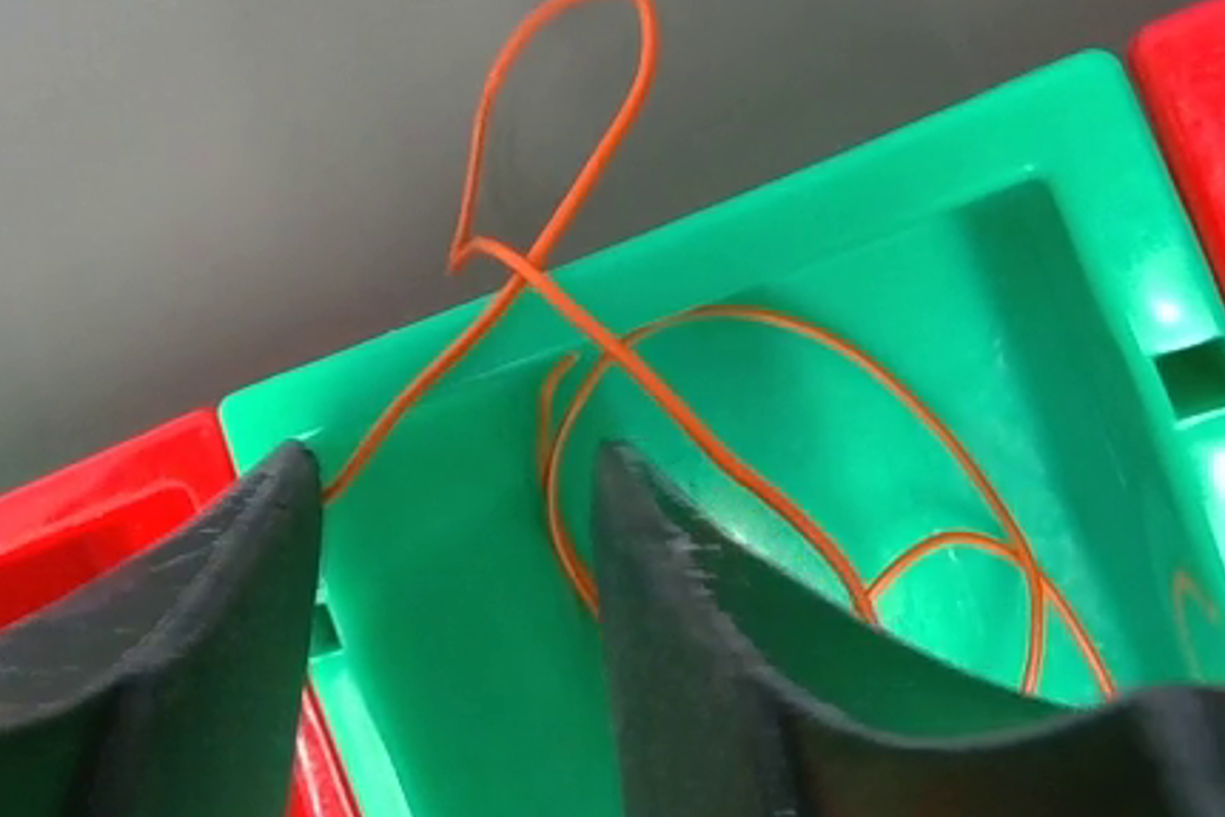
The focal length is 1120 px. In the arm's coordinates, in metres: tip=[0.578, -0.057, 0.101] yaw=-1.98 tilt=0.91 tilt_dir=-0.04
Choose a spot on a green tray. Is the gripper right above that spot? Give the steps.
Green tray: at (488, 809)
Where the gripper would land: (621, 404)
Gap right in the picture: about -0.003 m
Gap up in the picture: about -0.057 m
Picture right, in the arm's axes = (cos(yaw), sin(yaw)) = (cos(-1.98), sin(-1.98)) = (-0.398, -0.917)
Picture up, in the arm's axes = (-sin(yaw), cos(yaw)) = (0.917, -0.398)
Move = gap right * picture right + gap up * picture up = -0.003 * (-0.398, -0.917) + (-0.057) * (0.917, -0.398) = (-0.051, 0.025) m
Goal = tip + move = (0.578, -0.057) + (-0.051, 0.025) = (0.527, -0.032) m
Distance to move = sqrt((-0.051)^2 + 0.025^2) = 0.057 m
Lined up (within 0.02 m)? 0.057 >= 0.02, so no
